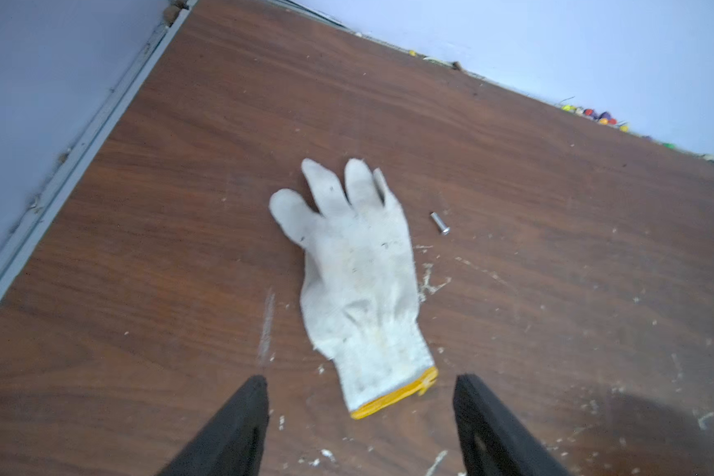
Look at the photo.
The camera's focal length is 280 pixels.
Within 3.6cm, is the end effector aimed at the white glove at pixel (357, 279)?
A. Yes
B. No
B. No
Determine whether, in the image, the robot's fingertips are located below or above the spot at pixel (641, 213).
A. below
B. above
A. below
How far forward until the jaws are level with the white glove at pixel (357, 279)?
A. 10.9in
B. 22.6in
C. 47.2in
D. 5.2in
D. 5.2in
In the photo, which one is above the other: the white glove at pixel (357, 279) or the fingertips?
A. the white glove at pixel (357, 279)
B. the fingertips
A. the white glove at pixel (357, 279)
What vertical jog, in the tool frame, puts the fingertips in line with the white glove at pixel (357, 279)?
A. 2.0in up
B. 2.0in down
B. 2.0in down
